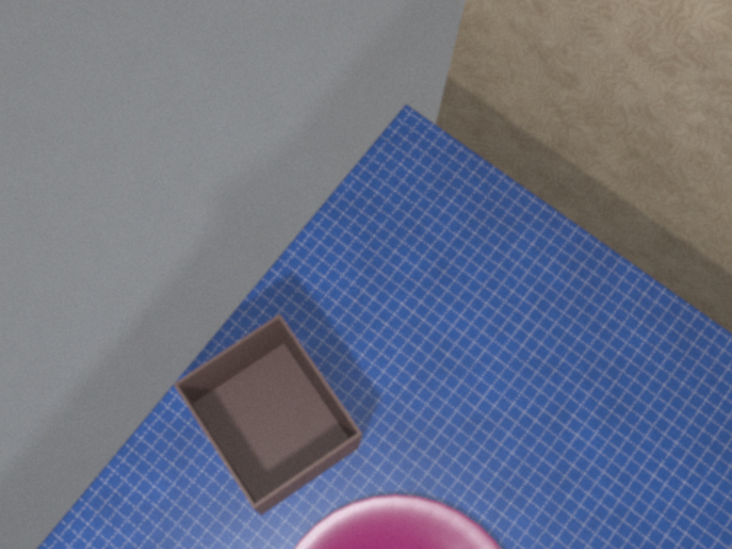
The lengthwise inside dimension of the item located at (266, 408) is 11.7 centimetres.
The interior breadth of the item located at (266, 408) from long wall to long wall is 10.1 centimetres.
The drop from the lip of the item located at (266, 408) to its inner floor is 10.4 centimetres.
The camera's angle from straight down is 16°.
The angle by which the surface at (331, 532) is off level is 9°.
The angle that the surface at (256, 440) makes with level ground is 0°.
